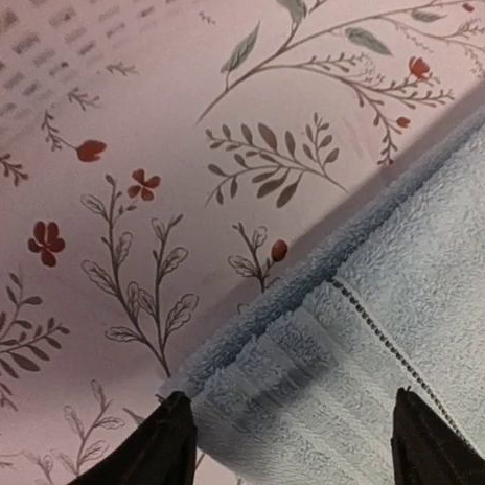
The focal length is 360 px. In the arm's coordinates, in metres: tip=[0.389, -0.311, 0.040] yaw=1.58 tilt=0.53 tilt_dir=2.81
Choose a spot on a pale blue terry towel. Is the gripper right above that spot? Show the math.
Pale blue terry towel: at (470, 290)
Spot straight below the gripper: (282, 386)
Offset right in the picture ≈ 0.076 m
Offset up in the picture ≈ 0.030 m
Picture right, in the arm's axes = (cos(yaw), sin(yaw)) = (cos(1.58), sin(1.58)) = (-0.009, 1.000)
Picture up, in the arm's axes = (-sin(yaw), cos(yaw)) = (-1.000, -0.009)
Move = offset right × picture right + offset up × picture up = 0.076 × (-0.009, 1.000) + 0.030 × (-1.000, -0.009) = (-0.031, 0.076) m
Target = tip + move = (0.389, -0.311) + (-0.031, 0.076) = (0.358, -0.235) m
Length of the move = √((-0.031)² + 0.076²) = 0.082 m
Lined up (within 0.02 m)? 0.082 ≥ 0.02, so no
